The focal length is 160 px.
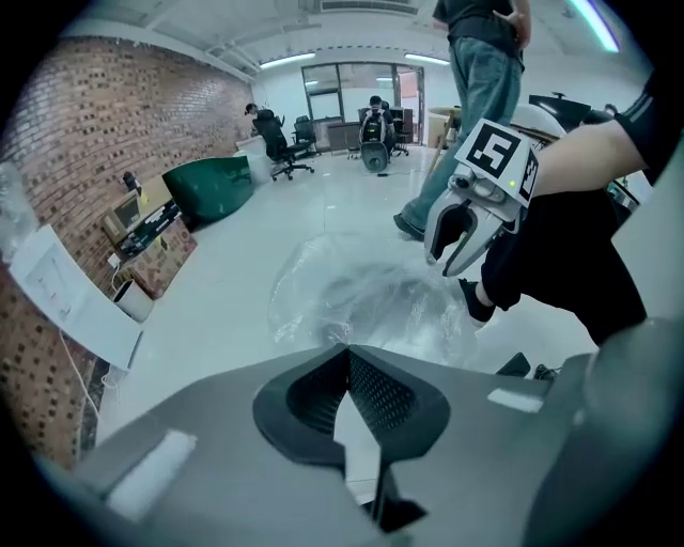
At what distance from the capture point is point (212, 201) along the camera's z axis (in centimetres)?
127.6

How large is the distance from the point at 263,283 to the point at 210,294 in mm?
343

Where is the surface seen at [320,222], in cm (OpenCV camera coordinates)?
(-17.6, -31.8, 108.6)

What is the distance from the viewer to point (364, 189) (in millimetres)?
1472

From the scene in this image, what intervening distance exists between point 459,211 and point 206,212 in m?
2.024

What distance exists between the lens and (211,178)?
113.9 cm

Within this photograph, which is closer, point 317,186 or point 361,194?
point 361,194

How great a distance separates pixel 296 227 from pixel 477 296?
3.548 ft

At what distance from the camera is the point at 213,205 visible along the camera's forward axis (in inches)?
51.68

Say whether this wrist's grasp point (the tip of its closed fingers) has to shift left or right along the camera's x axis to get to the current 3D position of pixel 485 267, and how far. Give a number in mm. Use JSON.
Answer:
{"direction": "right", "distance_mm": 408}

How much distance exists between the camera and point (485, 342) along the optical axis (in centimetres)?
43.1

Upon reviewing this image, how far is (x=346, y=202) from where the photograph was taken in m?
1.287

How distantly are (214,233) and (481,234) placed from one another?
5.847ft

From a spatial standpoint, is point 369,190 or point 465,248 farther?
point 369,190

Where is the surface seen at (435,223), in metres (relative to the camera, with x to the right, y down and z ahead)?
(0.133, -0.066, 0.216)

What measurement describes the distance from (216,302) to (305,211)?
36.60 inches

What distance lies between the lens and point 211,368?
0.453 metres

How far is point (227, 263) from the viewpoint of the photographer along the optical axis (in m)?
0.891

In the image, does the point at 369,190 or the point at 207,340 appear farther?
the point at 369,190

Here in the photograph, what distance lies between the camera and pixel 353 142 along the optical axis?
3278mm

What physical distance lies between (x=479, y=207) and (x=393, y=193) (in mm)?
1353

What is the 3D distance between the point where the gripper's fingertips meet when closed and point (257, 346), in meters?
0.577

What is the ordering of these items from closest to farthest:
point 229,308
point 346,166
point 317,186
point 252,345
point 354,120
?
point 252,345, point 229,308, point 317,186, point 346,166, point 354,120

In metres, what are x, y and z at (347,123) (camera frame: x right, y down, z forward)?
(0.054, -3.373, 2.990)

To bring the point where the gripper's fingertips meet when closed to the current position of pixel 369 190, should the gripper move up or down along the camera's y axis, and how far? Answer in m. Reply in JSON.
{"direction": "up", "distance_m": 0.802}

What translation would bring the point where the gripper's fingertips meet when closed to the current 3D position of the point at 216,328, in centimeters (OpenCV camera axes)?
(-57.6, 21.1, 46.5)

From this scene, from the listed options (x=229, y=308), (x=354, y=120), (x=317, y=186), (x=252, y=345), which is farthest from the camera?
(x=354, y=120)
